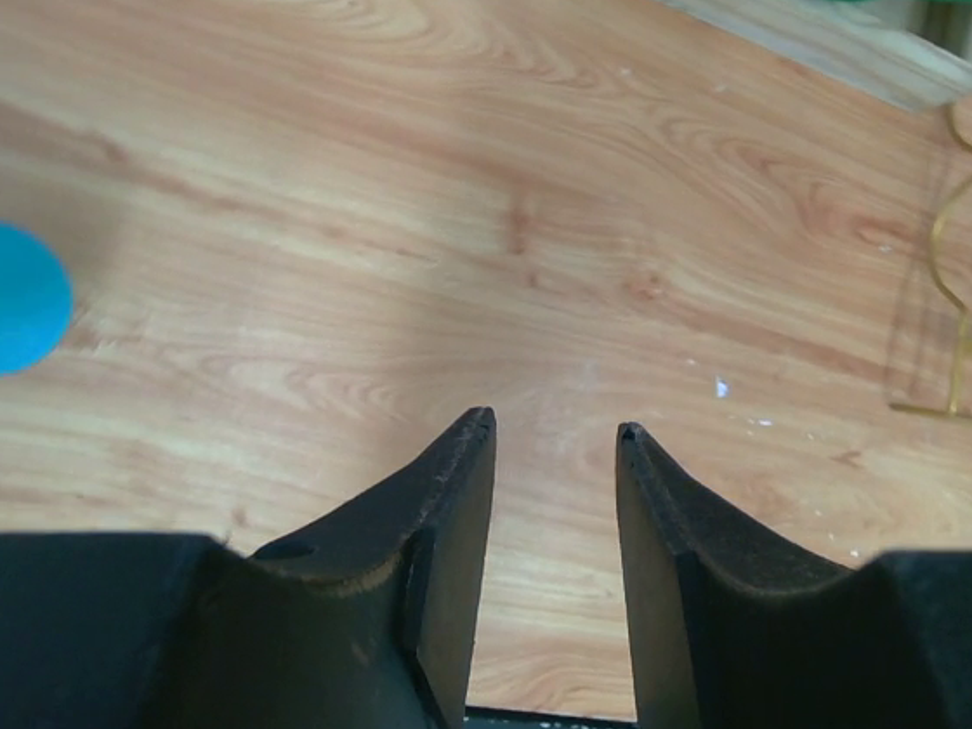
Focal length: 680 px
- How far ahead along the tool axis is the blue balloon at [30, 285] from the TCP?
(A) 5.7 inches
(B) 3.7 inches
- (A)
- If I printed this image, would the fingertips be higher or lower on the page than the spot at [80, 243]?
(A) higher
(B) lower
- (B)
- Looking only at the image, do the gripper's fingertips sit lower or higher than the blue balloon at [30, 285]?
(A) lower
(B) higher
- (A)
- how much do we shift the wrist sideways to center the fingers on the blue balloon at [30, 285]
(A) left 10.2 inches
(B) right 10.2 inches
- (A)
